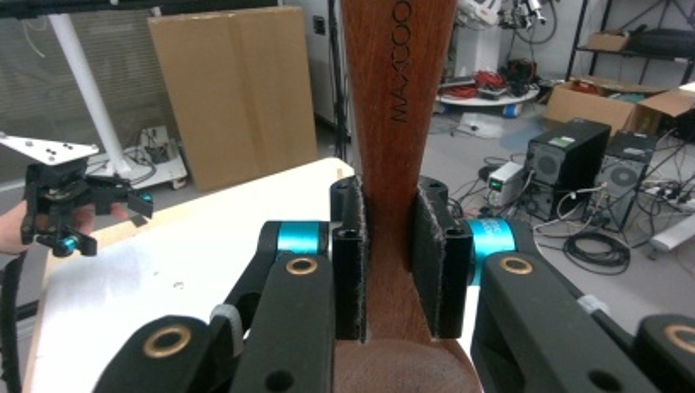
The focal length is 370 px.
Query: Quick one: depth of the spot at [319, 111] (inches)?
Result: Seen from the camera, the spot at [319, 111] lies at a depth of 103.6 in.
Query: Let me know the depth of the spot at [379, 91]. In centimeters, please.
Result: The camera is separated from the spot at [379, 91] by 7.4 cm.
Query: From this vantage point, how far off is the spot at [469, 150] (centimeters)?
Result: The spot at [469, 150] appears at a camera distance of 239.6 cm.
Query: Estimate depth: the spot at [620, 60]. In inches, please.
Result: Relative to the camera, the spot at [620, 60] sits at a depth of 105.5 in.
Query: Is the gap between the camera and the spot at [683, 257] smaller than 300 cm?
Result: yes
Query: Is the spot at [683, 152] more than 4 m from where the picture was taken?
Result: no
